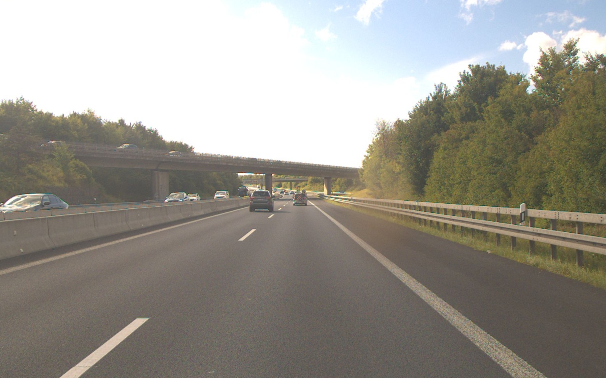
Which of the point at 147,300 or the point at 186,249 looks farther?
the point at 186,249

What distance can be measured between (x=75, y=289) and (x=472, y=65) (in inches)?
1437

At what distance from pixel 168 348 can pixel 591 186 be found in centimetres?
1689

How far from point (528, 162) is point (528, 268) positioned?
12.9 metres

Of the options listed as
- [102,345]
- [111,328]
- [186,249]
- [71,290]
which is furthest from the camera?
[186,249]

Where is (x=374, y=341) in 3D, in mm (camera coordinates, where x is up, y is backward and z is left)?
(-1534, -6144, -756)

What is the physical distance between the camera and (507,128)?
998 inches

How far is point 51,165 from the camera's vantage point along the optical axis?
239 feet

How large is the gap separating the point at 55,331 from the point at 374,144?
6732cm

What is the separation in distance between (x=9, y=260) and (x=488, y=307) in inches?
404

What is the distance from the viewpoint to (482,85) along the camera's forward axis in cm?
3998

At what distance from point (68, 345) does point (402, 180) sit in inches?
1917

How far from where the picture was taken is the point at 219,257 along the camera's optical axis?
14.1 m

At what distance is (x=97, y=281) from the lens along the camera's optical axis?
1033 cm

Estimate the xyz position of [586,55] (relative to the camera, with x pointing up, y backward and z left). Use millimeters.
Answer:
(6548, -29965, -14611)

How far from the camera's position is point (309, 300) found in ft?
28.2

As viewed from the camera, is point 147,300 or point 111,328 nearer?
point 111,328

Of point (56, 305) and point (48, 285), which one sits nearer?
point (56, 305)

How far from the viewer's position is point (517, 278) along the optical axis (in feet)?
35.6

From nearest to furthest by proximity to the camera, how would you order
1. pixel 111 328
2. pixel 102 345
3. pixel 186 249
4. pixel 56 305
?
pixel 102 345 < pixel 111 328 < pixel 56 305 < pixel 186 249

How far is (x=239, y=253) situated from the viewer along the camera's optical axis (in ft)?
50.0

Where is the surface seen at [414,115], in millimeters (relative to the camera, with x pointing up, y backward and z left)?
(6317, -52201, -9914)

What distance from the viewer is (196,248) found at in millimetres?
16453
